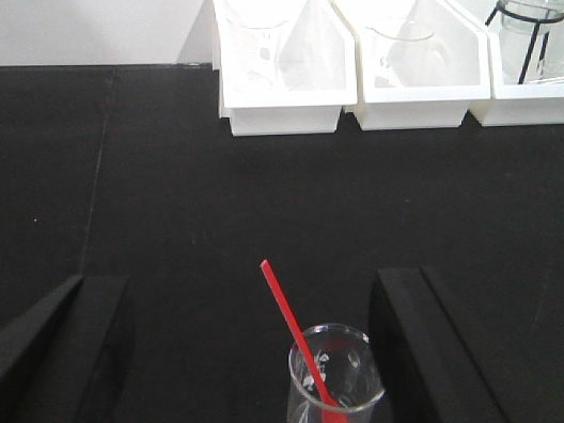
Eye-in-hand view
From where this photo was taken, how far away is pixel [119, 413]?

Roughly 355 mm.

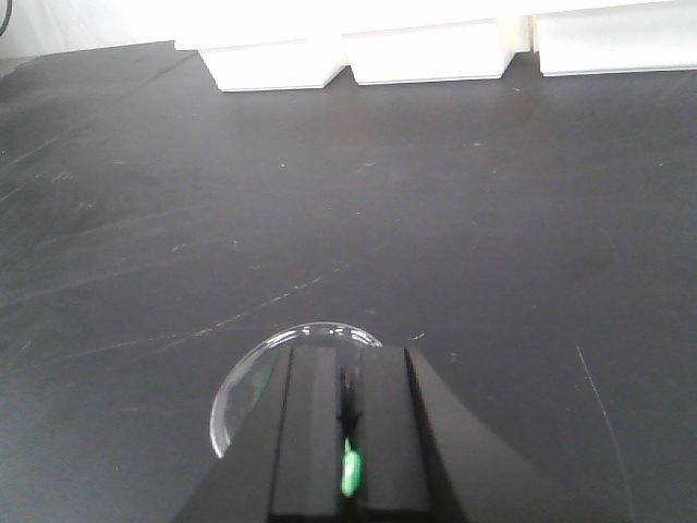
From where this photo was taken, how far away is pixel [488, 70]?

Roughly 411 mm.

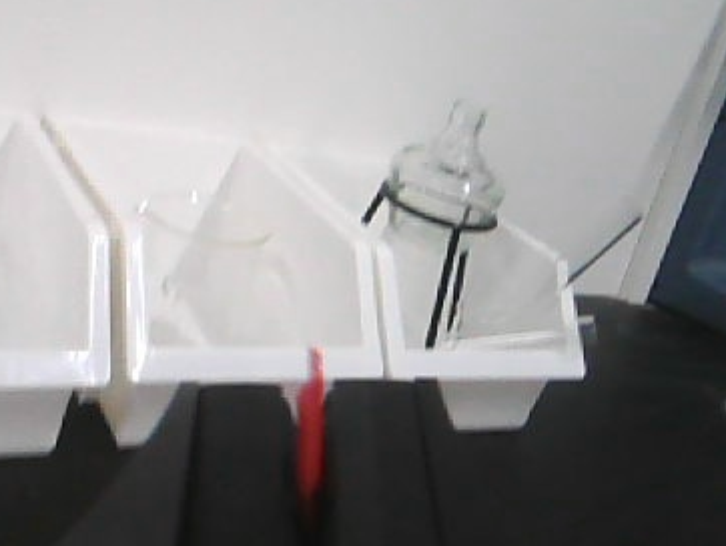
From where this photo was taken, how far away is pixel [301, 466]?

Roughly 99 mm.

